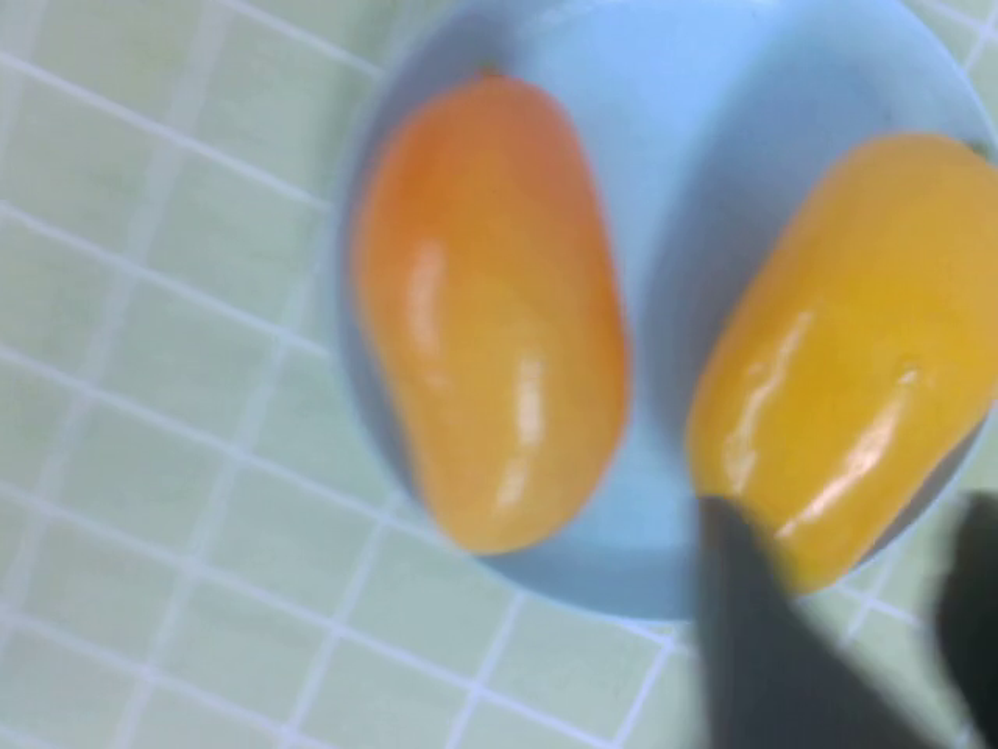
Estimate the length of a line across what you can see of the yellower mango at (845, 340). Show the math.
Real span ≈ 6.4 cm
Endpoints: (758, 275), (967, 431)
Span in the image = √((967 - 758)² + (431 - 275)²) = 261 px
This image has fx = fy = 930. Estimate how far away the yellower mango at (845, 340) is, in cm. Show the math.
Distance = focal length × real span / span in the image = 930 × 6.4 / 261 = 22.8 cm
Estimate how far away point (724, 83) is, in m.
0.252
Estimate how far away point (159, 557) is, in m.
0.285
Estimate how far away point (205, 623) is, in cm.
28.9
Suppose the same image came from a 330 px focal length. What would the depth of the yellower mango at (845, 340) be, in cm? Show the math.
Distance = focal length × real span / span in the image = 330 × 6.4 / 261 = 8.1 cm
